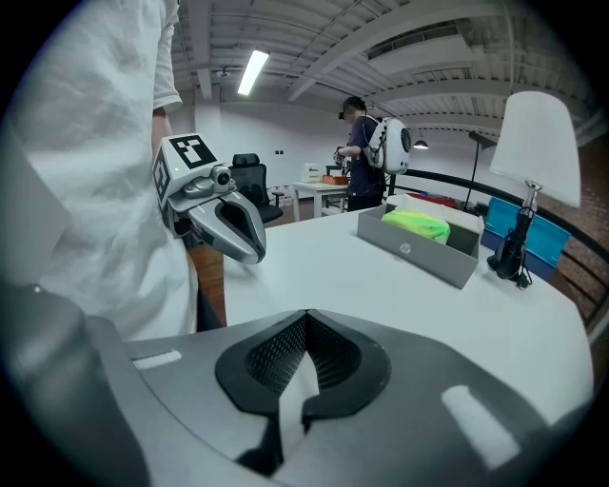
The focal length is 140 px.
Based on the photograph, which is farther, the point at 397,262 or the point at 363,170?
the point at 363,170

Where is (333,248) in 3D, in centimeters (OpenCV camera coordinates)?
(5.5, 1.8, 28.9)

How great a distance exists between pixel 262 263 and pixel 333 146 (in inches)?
170.82

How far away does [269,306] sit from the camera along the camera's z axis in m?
0.169

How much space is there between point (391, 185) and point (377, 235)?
1.776 meters

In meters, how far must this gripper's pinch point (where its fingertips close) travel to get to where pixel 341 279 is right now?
0.119

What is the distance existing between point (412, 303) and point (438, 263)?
0.091 m

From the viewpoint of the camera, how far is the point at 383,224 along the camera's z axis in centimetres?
25.8

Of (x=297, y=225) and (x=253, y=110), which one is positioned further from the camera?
(x=253, y=110)

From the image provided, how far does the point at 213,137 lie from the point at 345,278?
363.0 centimetres

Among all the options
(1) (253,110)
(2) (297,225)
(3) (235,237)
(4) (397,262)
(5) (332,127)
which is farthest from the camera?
(5) (332,127)

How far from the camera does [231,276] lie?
223mm

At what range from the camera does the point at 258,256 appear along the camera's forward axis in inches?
6.57

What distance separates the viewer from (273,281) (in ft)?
0.694

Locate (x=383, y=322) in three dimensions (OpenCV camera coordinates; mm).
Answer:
(88, 94, 139)

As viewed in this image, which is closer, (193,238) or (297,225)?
(193,238)

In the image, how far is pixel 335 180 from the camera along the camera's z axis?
4.490 feet

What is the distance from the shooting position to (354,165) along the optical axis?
1.056m

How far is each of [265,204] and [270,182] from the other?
1.727 meters

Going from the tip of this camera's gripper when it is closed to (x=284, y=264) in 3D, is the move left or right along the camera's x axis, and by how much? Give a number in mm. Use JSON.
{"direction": "left", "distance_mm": 31}

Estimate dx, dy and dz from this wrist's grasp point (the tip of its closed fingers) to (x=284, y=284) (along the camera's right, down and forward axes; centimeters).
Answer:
(-2.6, 1.3, 9.8)

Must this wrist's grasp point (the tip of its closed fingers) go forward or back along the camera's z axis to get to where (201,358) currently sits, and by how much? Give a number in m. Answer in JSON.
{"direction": "back", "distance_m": 0.065}

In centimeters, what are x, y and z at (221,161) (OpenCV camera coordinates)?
(-11.9, -11.1, 16.9)

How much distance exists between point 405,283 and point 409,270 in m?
0.039

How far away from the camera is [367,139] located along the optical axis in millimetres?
935

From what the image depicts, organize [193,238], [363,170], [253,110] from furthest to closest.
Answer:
[253,110] > [363,170] > [193,238]

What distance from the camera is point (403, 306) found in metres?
0.154
